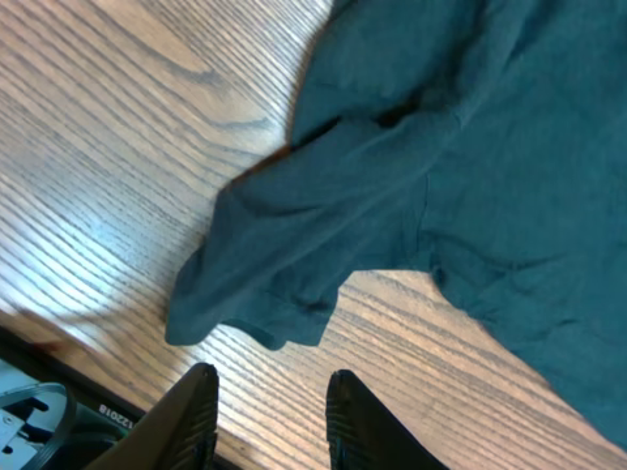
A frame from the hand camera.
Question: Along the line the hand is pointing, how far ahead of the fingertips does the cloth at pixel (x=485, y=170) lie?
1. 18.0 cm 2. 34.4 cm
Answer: 1

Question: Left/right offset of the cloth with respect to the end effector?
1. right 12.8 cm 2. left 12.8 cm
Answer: 1

